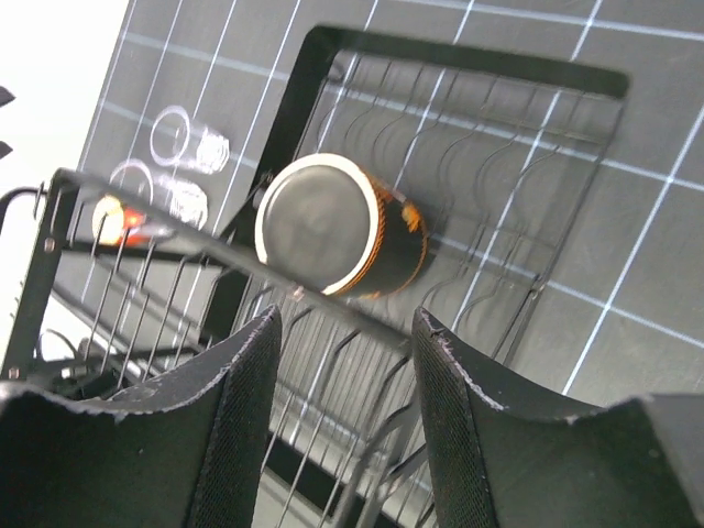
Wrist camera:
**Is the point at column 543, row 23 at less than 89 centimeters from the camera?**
Yes

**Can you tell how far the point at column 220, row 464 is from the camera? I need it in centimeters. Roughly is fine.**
8 centimeters

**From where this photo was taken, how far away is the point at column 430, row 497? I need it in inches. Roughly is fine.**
15 inches

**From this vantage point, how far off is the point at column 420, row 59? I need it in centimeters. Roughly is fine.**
41 centimeters

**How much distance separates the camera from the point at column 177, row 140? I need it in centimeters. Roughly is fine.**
57 centimeters

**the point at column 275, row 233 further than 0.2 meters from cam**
Yes

